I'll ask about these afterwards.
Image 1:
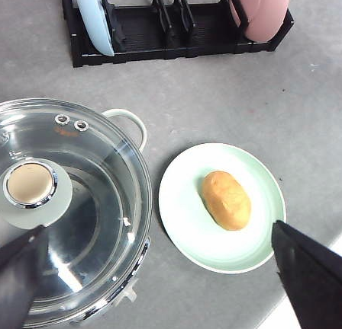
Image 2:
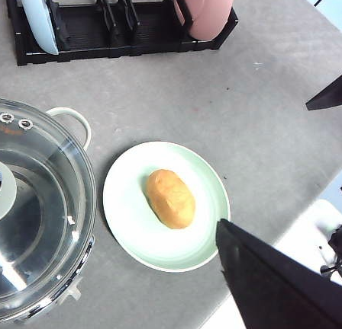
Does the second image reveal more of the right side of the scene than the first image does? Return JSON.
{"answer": "yes"}
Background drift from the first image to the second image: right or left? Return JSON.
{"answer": "left"}
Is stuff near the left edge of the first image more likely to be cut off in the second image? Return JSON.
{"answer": "yes"}
